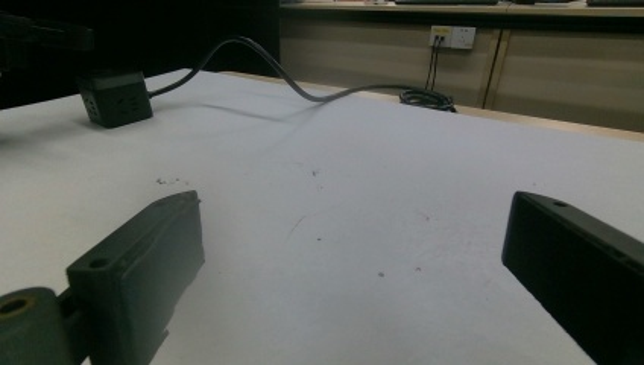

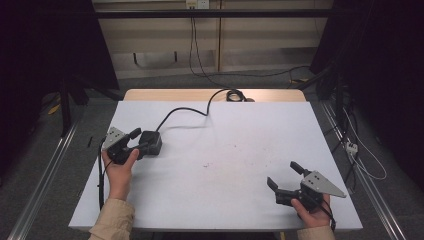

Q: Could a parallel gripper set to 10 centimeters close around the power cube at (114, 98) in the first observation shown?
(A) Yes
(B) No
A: A
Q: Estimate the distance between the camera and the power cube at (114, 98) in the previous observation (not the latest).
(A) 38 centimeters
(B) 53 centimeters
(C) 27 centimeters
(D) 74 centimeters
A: A
